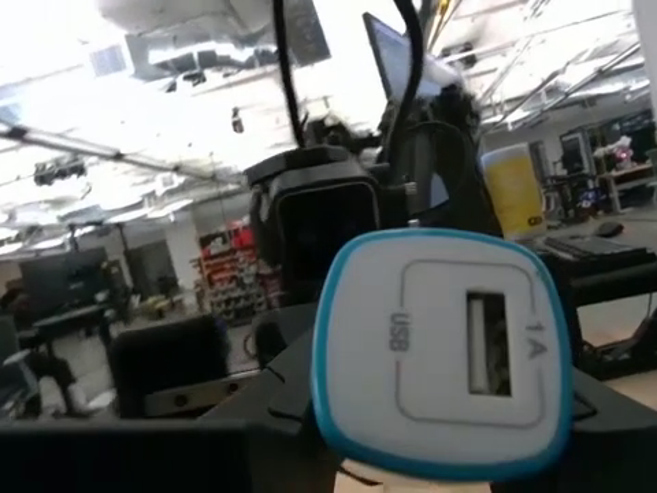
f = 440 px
**Question:** Can you tell me which is farther away, pixel (333, 34) or pixel (219, 223)?
**Answer:** Pixel (219, 223)

**Question:** Let me know whether pixel (237, 260) is farther from the camera than 2.2 m.
**Answer:** Yes

**Question:** depth from camera for pixel (608, 200)
A rough figure will do.
**Answer:** 4.1 m

**Question:** Pixel (314, 55) or pixel (513, 310), farther from camera?
**Answer:** Pixel (314, 55)

**Question:** Compute the depth of pixel (40, 380) in camera coordinates. A rough figure will do.
**Answer:** 3.6 m

**Question:** Any idea how far pixel (333, 34) is from pixel (314, 55)? A rough figure will do.
**Answer:** 0.2 m

**Question:** Let me check the distance from pixel (40, 380) to pixel (608, 200). A rough figure will do.
**Answer:** 5.2 m

**Question:** Please give distance of pixel (237, 260) from pixel (513, 310). A rough figure will do.
**Answer:** 4.4 m

